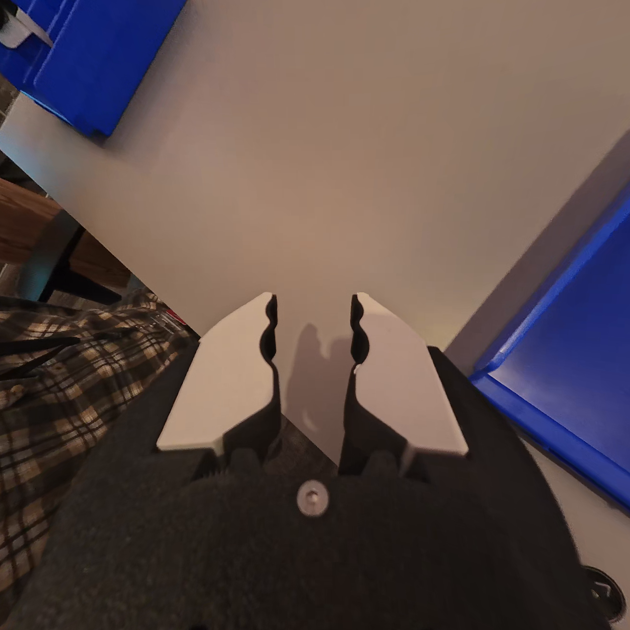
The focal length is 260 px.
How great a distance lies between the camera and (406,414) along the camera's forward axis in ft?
0.227

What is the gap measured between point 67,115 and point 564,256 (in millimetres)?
649

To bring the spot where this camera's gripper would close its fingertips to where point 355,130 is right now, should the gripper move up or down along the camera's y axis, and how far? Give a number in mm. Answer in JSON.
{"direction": "up", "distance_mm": 204}

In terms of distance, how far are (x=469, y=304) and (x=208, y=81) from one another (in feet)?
1.557

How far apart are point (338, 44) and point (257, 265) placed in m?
0.293

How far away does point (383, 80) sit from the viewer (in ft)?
0.993

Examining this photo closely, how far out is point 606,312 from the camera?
0.694ft

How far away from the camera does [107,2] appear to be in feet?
1.183

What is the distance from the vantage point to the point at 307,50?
1.122ft

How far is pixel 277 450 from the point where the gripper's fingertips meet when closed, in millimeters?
273

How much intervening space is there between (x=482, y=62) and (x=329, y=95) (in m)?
0.162

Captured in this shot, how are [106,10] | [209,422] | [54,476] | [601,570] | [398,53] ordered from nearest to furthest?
[209,422], [601,570], [54,476], [398,53], [106,10]

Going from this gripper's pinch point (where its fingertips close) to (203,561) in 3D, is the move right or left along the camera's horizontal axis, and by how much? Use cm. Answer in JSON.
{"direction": "left", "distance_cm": 1.8}

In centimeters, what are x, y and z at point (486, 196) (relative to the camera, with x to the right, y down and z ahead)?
(16.4, -11.3, 25.2)

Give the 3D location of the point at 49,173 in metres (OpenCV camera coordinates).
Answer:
(-0.496, -0.265, 0.493)

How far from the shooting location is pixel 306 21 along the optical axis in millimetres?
349

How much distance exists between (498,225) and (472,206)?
0.100ft

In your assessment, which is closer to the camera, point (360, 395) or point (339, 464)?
point (360, 395)

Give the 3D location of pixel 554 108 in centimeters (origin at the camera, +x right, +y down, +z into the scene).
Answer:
(22.0, -19.1, 24.4)

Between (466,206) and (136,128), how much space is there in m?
0.511

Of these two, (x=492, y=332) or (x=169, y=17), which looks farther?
(x=169, y=17)

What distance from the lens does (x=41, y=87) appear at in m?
0.352

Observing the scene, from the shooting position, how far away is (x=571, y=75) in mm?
243

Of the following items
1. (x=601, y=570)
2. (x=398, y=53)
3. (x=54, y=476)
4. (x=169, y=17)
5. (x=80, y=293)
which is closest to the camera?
(x=601, y=570)

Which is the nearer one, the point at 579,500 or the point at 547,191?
the point at 579,500

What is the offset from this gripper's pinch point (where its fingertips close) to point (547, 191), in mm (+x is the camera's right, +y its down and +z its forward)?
(209, -102, 93)

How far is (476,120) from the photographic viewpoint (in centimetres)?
26.4
